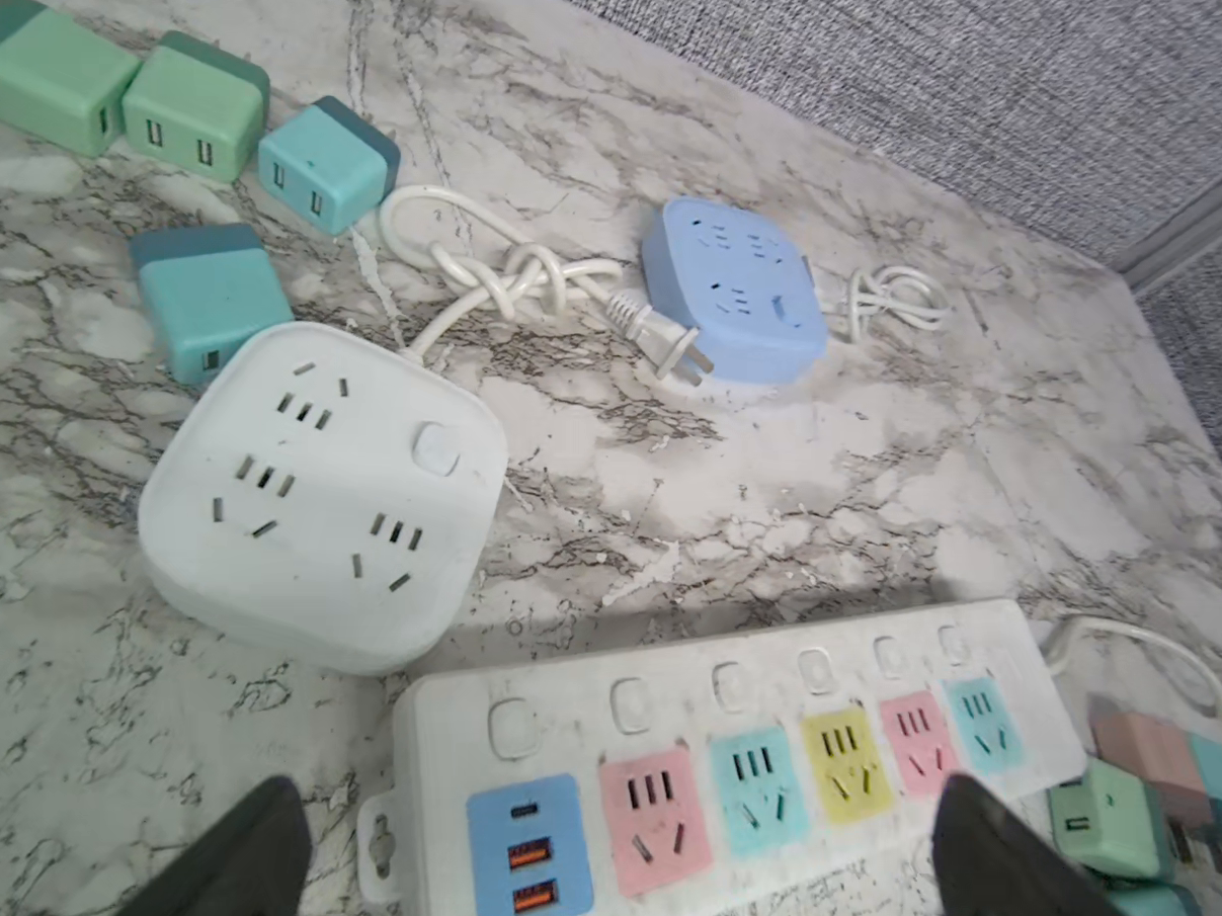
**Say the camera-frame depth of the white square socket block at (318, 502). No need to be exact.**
21 centimetres

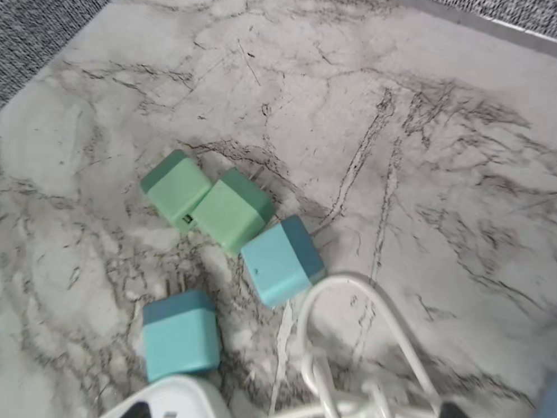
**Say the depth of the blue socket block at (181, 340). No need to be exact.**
23 centimetres

